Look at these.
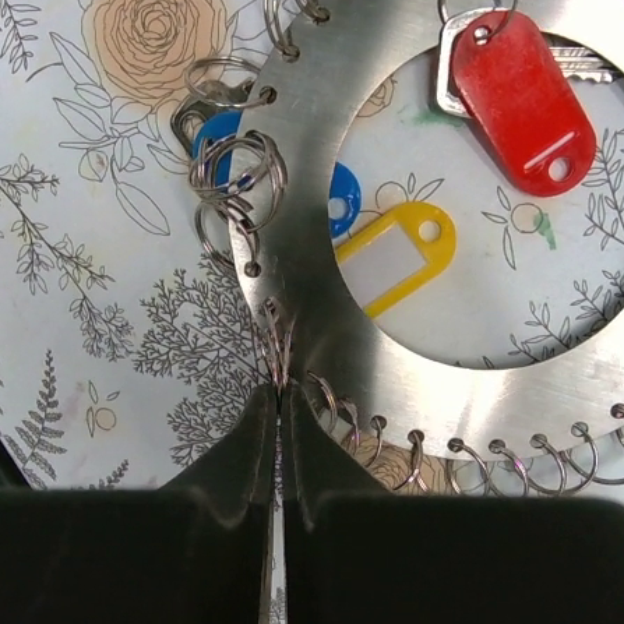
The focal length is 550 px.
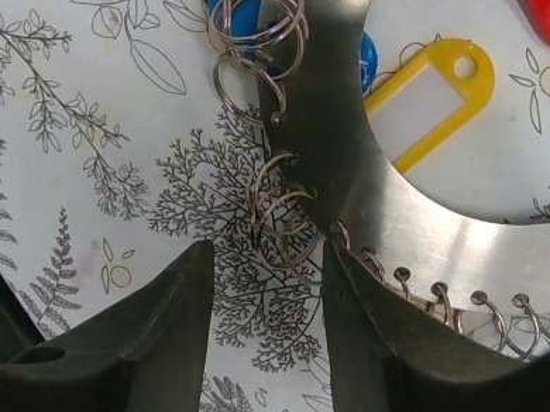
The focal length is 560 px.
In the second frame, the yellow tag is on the right.
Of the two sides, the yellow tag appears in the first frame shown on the right.
